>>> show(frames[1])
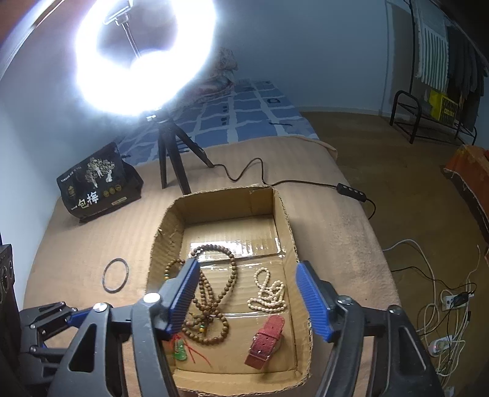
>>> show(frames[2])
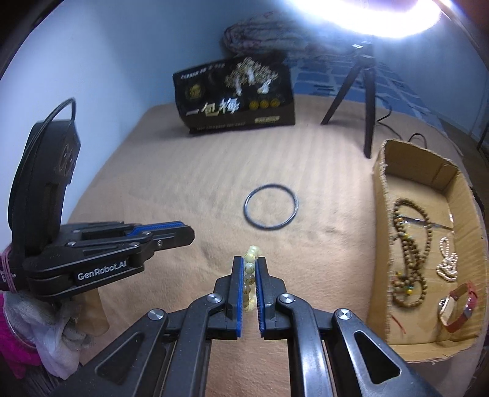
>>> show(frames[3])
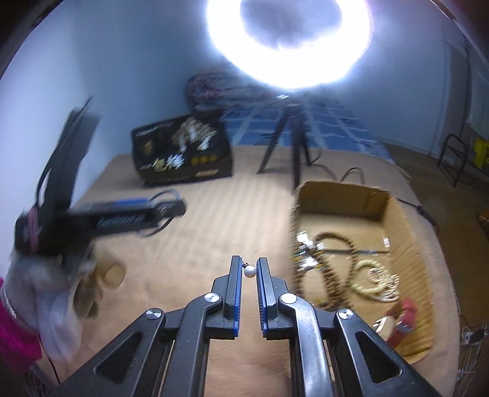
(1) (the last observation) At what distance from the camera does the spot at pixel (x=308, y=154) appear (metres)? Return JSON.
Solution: {"estimate_m": 0.415}
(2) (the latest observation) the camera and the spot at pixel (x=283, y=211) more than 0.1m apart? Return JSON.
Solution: {"estimate": true}
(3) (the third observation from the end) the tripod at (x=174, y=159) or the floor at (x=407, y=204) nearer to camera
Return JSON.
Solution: {"estimate": "tripod"}
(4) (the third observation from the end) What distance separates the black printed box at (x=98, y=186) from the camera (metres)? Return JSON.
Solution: {"estimate_m": 0.353}
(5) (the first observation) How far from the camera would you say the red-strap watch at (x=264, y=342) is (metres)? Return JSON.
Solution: {"estimate_m": 0.143}
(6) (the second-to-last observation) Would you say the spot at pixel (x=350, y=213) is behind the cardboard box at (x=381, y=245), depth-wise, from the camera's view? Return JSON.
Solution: {"estimate": true}
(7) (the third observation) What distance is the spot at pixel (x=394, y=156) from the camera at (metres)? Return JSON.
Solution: {"estimate_m": 1.152}
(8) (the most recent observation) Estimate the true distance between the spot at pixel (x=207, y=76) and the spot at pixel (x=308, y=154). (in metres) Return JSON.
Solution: {"estimate_m": 0.870}
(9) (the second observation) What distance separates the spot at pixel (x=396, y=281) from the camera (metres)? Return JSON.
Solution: {"estimate_m": 0.148}
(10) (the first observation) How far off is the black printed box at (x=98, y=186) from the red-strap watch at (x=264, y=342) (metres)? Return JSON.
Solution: {"estimate_m": 0.471}
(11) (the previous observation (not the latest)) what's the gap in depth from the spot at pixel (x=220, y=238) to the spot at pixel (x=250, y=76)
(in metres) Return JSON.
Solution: {"estimate_m": 0.047}
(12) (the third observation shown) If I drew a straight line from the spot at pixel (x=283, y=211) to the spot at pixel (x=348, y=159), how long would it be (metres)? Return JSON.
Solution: {"estimate_m": 0.283}
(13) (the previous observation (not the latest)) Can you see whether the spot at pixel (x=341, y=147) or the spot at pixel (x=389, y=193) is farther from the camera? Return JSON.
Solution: {"estimate": "spot at pixel (x=341, y=147)"}
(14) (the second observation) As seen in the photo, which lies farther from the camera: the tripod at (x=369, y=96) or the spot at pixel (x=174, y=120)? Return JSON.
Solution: {"estimate": "spot at pixel (x=174, y=120)"}
